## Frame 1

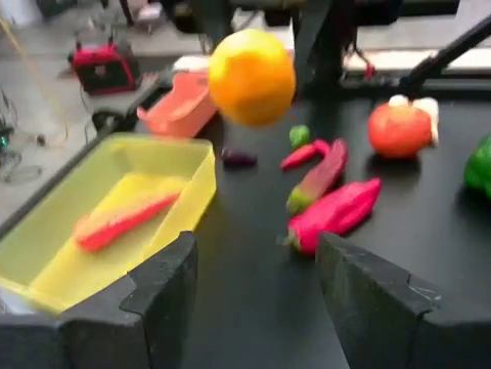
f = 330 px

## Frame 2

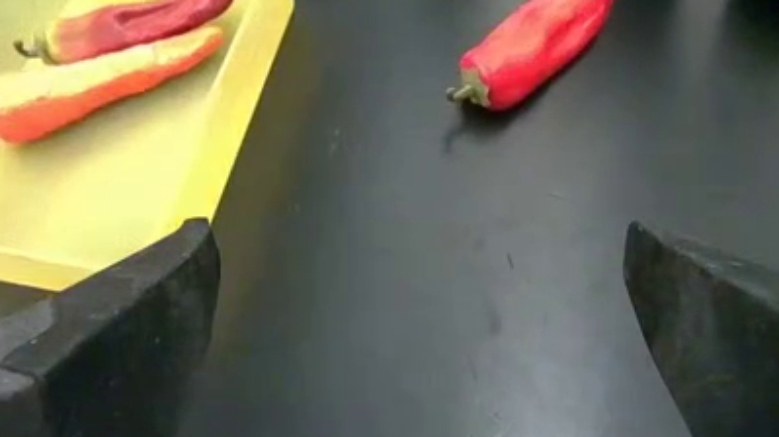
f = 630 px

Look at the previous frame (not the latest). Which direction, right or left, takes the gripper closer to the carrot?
Left
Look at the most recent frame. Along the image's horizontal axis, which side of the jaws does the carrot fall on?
Left
